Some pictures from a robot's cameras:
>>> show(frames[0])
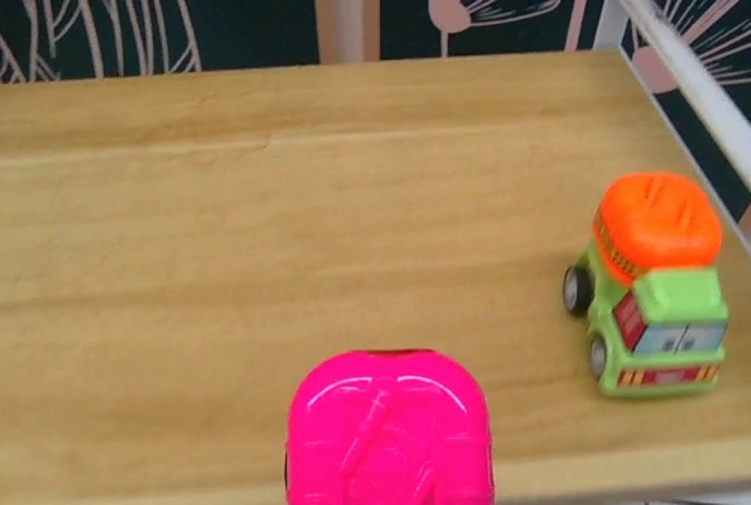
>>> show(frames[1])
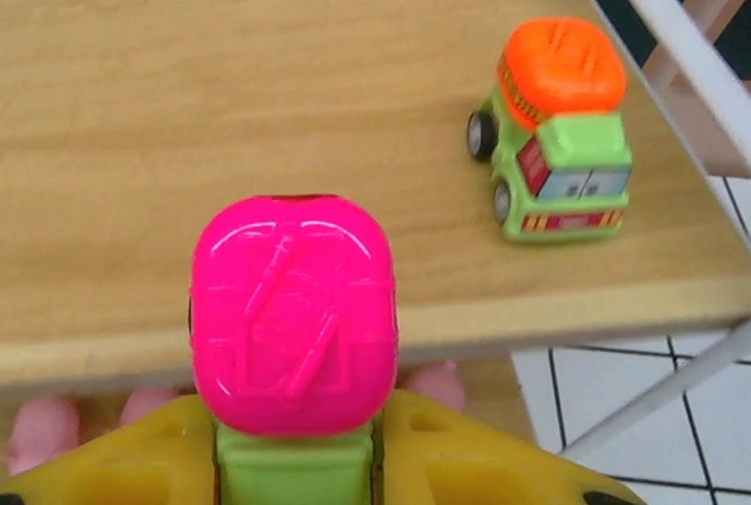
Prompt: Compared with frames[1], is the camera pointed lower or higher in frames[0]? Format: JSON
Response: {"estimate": "higher"}

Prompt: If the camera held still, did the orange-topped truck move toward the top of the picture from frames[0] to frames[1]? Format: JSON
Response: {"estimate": "yes"}

